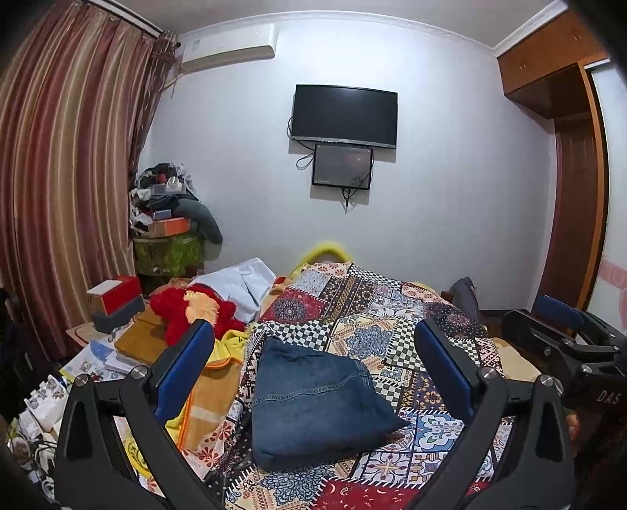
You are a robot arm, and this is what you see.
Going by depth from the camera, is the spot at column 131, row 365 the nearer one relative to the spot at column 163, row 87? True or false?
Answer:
True
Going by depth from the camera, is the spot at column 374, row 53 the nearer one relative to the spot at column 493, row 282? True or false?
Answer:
True
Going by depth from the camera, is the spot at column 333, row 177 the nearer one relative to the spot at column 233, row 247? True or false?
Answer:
True
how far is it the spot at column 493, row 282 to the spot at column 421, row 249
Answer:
About 0.8 m
